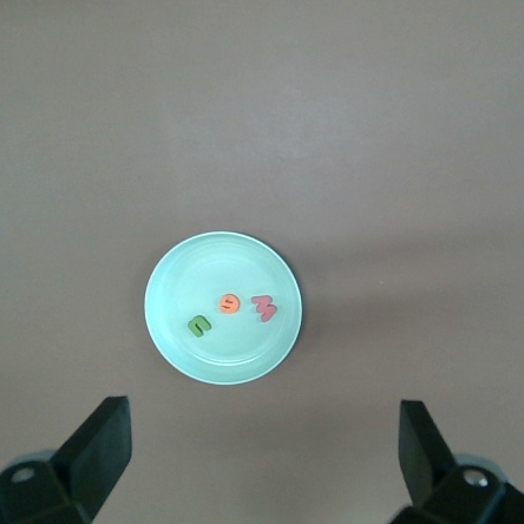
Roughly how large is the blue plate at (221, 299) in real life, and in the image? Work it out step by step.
True size ≈ 19.7 cm
Opposite edges: (145, 308), (301, 308)
Size in pixels = 301 - 145 = 156 px
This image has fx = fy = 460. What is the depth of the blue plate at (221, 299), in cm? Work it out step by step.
Depth = focal length * true size / size in pixels = 460 * 19.7 / 156 = 58.1 cm
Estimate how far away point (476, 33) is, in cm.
54.7
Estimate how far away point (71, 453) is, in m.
0.12
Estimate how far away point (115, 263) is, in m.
0.59
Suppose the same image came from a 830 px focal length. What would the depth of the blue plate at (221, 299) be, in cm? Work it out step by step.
Depth = focal length * true size / size in pixels = 830 * 19.7 / 156 = 104.8 cm
